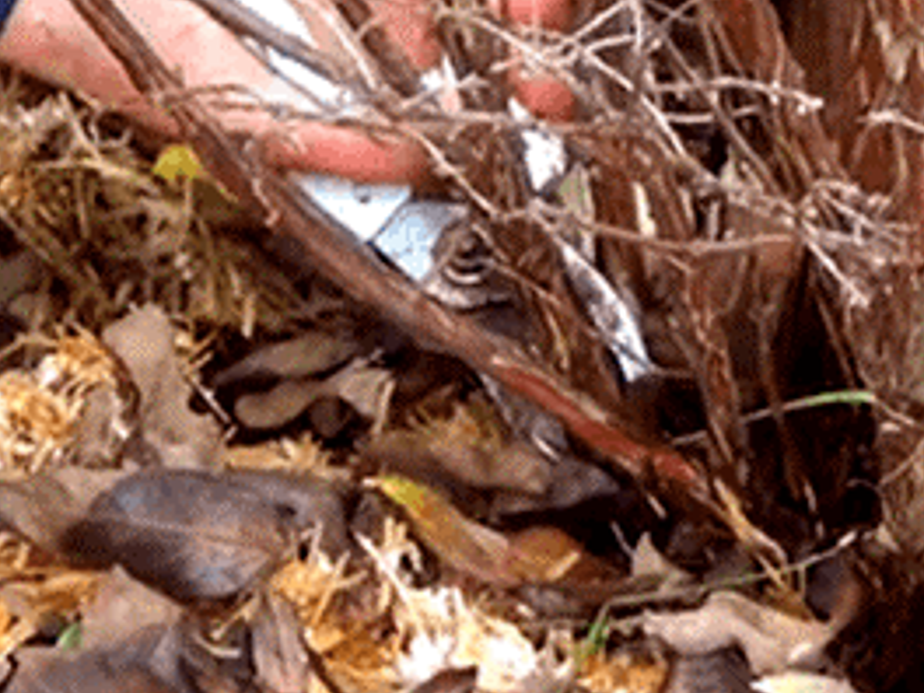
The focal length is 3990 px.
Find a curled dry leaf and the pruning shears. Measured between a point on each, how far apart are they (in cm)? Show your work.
Curled dry leaf: pixel (201, 530), depth ≈ 90.5 cm
Pruning shears: pixel (316, 92), depth ≈ 91.9 cm
Difference across the image ≈ 10.2 cm
Depth difference = 91.9 - 90.5 = 1.4 cm
Total distance = sqrt(difference across the image^2 + depth difference^2) = sqrt(10.2^2 + 1.4^2) = 10.3 cm
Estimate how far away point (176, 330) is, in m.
0.972
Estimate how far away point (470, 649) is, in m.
0.891
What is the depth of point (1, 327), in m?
0.987
